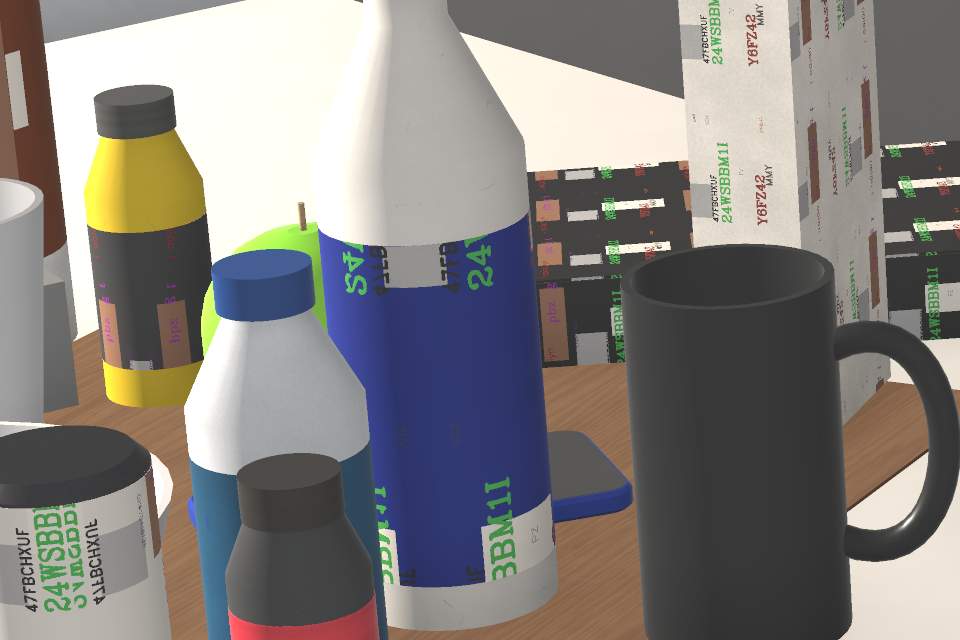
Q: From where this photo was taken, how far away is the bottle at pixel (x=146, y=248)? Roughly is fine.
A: 1.4 meters
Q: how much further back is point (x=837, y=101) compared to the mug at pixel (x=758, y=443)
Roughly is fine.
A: 0.2 meters
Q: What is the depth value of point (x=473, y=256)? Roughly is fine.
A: 1.2 meters
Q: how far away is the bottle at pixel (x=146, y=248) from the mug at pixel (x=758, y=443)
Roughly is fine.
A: 0.4 meters
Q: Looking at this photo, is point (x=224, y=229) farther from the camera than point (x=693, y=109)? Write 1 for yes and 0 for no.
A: 1
